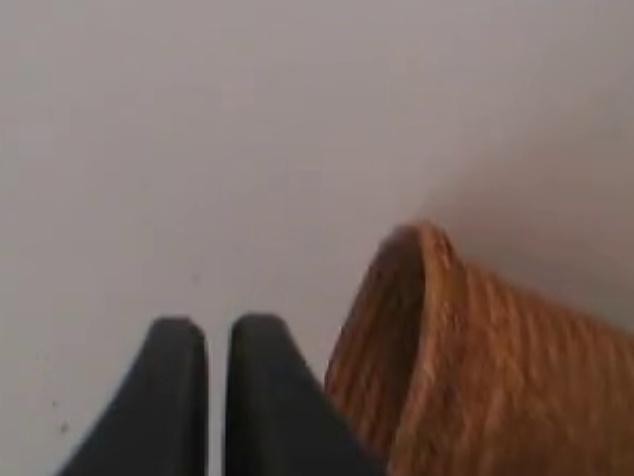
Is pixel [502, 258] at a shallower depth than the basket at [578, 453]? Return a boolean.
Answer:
false
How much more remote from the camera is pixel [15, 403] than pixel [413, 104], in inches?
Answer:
6.4in
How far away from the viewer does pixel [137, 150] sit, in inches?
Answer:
28.2in
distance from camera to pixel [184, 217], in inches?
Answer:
29.4in
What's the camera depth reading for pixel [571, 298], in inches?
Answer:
30.7in
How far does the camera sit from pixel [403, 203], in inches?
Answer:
29.0in
